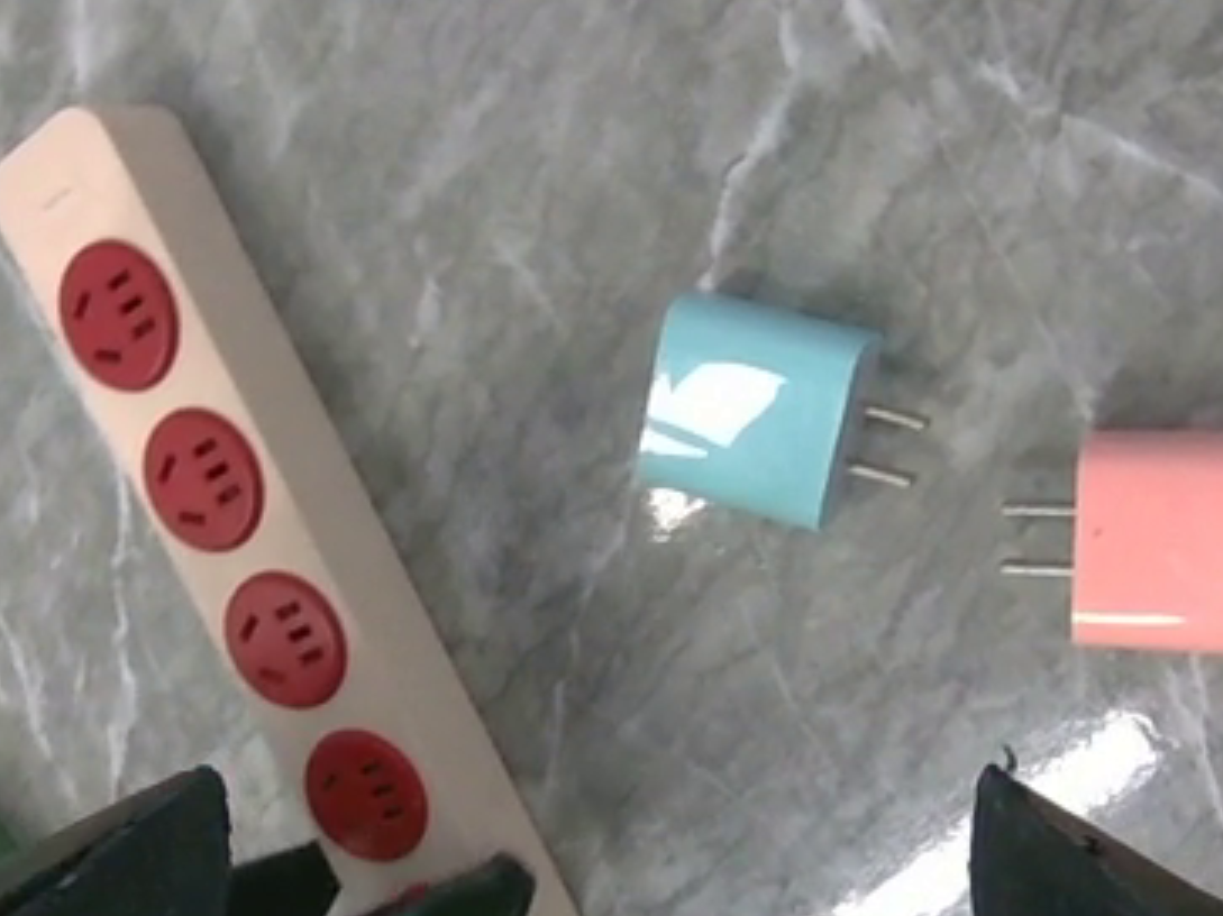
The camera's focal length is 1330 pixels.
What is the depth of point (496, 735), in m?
0.360
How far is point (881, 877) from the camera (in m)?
0.328
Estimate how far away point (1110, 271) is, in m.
0.266
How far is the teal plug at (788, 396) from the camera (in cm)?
27.5
